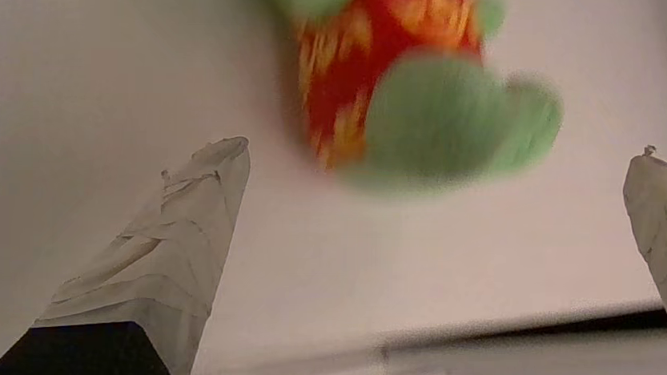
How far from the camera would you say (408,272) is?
0.777 ft

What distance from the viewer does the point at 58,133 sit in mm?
178

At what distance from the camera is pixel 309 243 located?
8.41 inches

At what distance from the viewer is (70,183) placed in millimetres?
178

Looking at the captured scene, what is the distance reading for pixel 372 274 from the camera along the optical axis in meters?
0.227

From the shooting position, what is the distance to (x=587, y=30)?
0.405m

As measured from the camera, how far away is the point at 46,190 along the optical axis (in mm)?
174

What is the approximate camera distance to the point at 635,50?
46.7 cm

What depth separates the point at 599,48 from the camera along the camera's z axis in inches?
16.06
